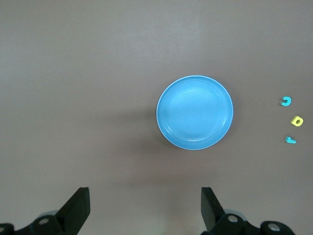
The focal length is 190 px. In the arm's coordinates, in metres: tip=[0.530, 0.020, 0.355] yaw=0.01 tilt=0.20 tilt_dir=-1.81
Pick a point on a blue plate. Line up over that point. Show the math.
Blue plate: pixel (194, 111)
Going straight down, the gripper lands at: (160, 106)
Gap right in the picture ≈ 0.090 m
Gap up in the picture ≈ -0.017 m
Picture right, in the arm's axes = (cos(yaw), sin(yaw)) = (cos(0.01), sin(0.01)) = (1.000, 0.010)
Picture up, in the arm's axes = (-sin(yaw), cos(yaw)) = (-0.010, 1.000)
Move = gap right · picture right + gap up · picture up = 0.090 · (1.000, 0.010) + (-0.017) · (-0.010, 1.000) = (0.090, -0.016) m
Goal = tip + move = (0.530, 0.020) + (0.090, -0.016) = (0.620, 0.004) m
Distance to move = √(0.090² + (-0.016)²) = 0.091 m
Already lined up (within 0.02 m)? 0.091 ≥ 0.02, so no
